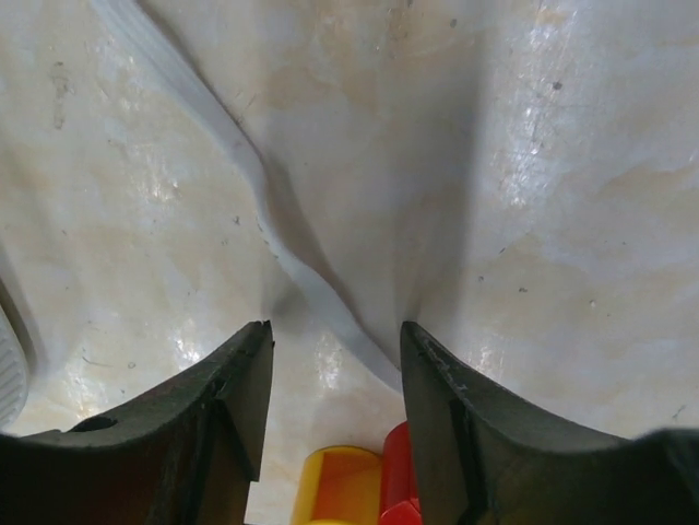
distance camera to the point at (x=351, y=359) - 16.0 cm
camera range to the point at (x=618, y=428) - 16.1 cm
closest between the point at (x=191, y=288) and the point at (x=239, y=116) - the point at (x=239, y=116)
the point at (x=393, y=174) distance from lens - 12.6 cm
farther from lens, the point at (x=461, y=383) or the point at (x=347, y=241) - the point at (x=347, y=241)
the point at (x=239, y=116) distance from the point at (x=347, y=241) - 4.5 cm
true distance the point at (x=618, y=428) to the point at (x=191, y=288) - 15.2 cm
